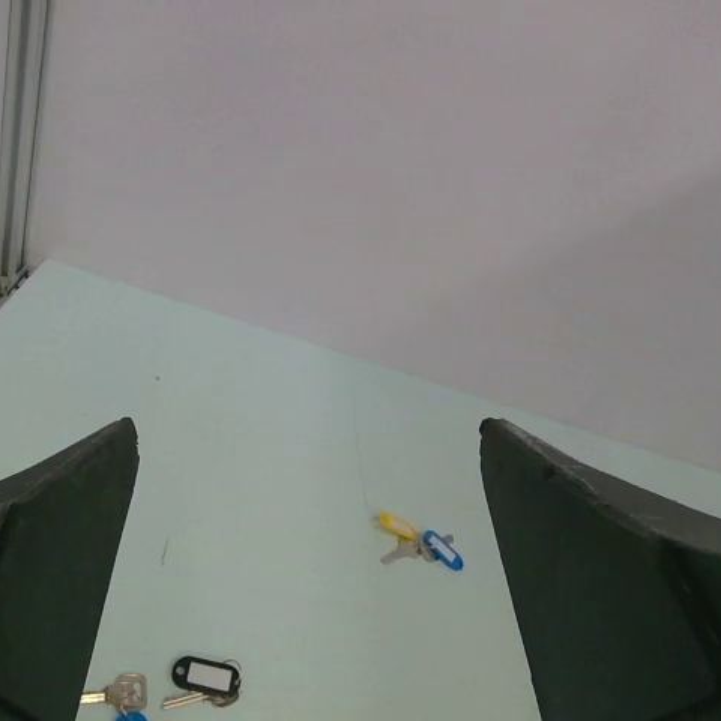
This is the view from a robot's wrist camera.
1. Is the fingertip distance to the silver key near (125,694) shorter than 50 cm? (yes/no)
yes
